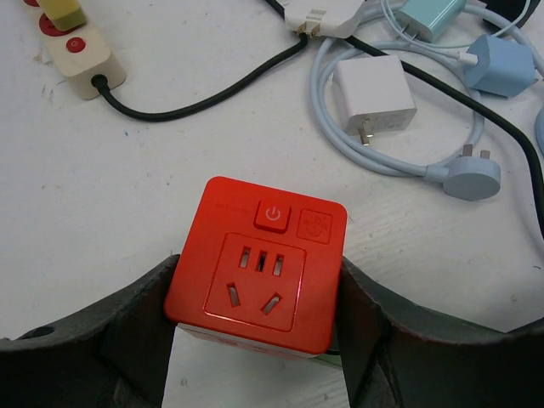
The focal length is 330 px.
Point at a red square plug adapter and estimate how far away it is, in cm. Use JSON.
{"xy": [253, 286], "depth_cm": 11.6}
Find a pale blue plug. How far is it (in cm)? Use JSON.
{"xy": [503, 72], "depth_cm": 26.0}
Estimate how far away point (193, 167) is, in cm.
26.7
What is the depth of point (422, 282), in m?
0.232
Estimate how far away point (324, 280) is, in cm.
11.8
